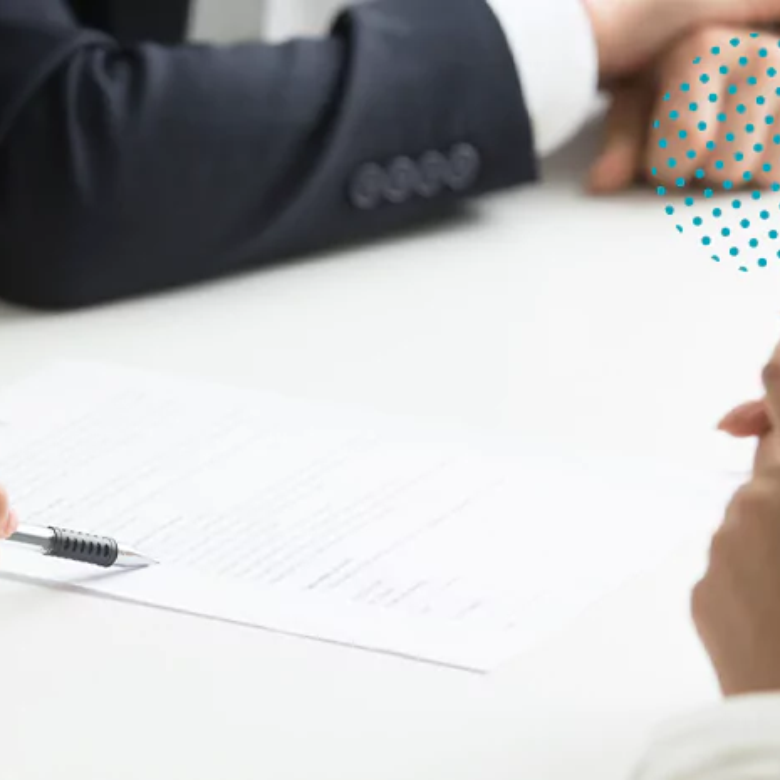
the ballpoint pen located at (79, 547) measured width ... 1 cm
